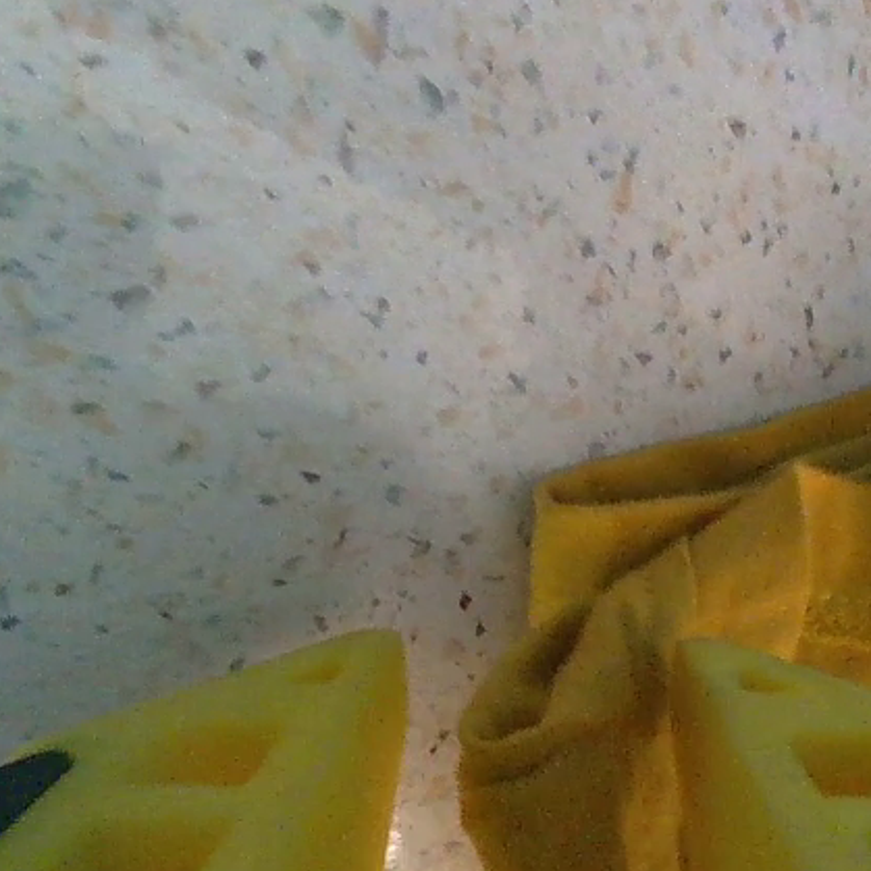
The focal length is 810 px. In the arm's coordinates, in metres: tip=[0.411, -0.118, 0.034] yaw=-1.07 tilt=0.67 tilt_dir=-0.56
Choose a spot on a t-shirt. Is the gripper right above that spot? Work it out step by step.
T-shirt: pixel (578, 738)
Going straight down, the gripper lands at: (536, 678)
Offset right in the image ≈ 0.001 m
Offset up in the image ≈ -0.004 m
Image right, in the arm's axes = (cos(yaw), sin(yaw)) = (cos(-1.07), sin(-1.07)) = (0.480, -0.877)
Image up, in the arm's axes = (-sin(yaw), cos(yaw)) = (0.877, 0.480)
Move = offset right × image right + offset up × image up = 0.001 × (0.480, -0.877) + (-0.004) × (0.877, 0.480) = (-0.003, -0.003) m
Target = tip + move = (0.411, -0.118) + (-0.003, -0.003) = (0.408, -0.121) m
Length of the move = √((-0.003)² + (-0.003)²) = 0.004 m
Lined up (within 0.02 m)? 0.004 < 0.02, so yes
